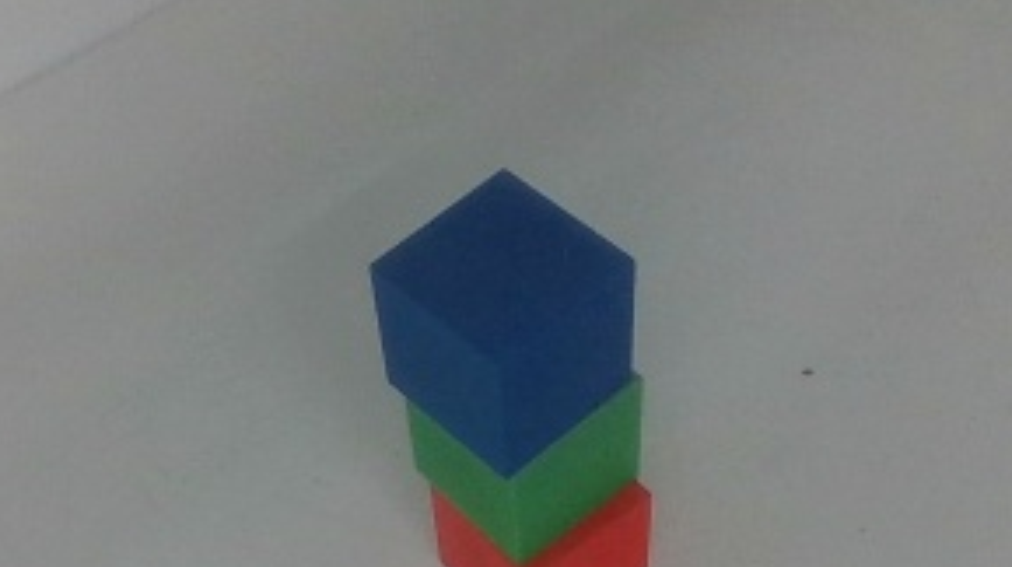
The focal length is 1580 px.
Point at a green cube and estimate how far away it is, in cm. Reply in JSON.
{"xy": [527, 505], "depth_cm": 44.9}
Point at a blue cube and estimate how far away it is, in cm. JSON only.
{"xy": [502, 285], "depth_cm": 40.5}
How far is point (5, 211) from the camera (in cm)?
65.0
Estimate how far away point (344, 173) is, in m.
0.64
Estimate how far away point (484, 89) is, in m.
0.66
